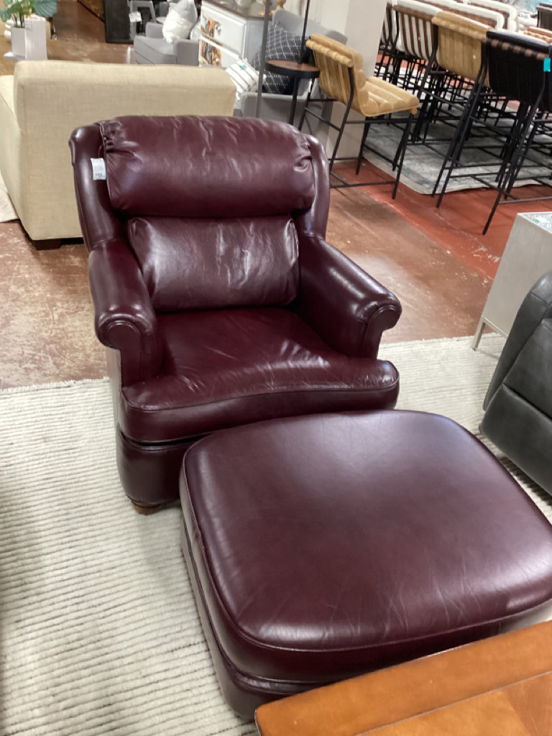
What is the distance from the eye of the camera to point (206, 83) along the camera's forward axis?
2643mm

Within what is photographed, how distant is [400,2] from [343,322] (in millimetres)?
4039

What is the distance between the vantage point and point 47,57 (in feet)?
18.2

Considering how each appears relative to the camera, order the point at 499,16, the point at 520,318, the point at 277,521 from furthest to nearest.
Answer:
the point at 499,16 → the point at 520,318 → the point at 277,521

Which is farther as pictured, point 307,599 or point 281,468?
point 281,468

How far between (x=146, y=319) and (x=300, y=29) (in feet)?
12.9

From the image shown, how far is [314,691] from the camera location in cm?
90

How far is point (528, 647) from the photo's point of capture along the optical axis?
100cm

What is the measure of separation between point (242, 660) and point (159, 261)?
111 cm

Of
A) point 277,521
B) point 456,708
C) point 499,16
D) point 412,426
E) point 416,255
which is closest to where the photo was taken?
point 456,708

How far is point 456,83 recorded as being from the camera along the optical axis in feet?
18.8

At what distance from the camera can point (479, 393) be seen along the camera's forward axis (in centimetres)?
236

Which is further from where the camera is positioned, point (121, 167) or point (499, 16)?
point (499, 16)

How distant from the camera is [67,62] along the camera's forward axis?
2529mm

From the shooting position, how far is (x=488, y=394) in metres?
2.07

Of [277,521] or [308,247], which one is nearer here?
[277,521]

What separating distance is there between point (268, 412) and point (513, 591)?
0.71 metres

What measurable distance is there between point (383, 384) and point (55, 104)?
1.82m

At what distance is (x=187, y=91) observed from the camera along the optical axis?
2.62 metres

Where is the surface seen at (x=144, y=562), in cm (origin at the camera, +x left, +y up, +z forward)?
(33, -49, 153)

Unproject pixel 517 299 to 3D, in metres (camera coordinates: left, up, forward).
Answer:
(-0.94, 0.27, 2.33)

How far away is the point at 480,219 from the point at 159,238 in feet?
9.08

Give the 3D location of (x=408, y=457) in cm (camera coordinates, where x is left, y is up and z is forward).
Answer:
(-30, -20, 136)
